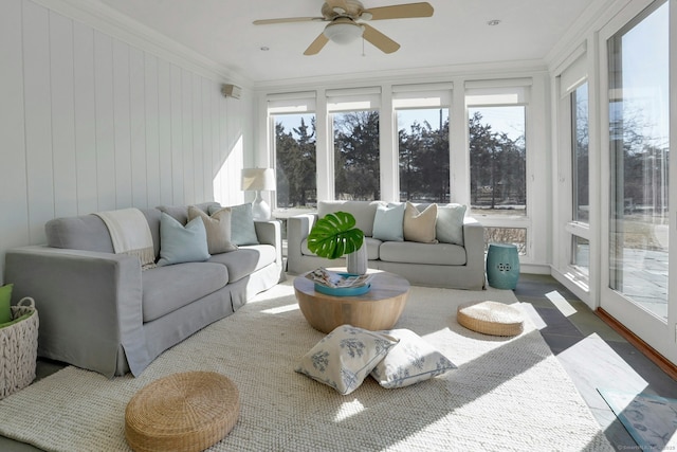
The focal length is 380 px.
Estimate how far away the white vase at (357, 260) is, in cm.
281.8
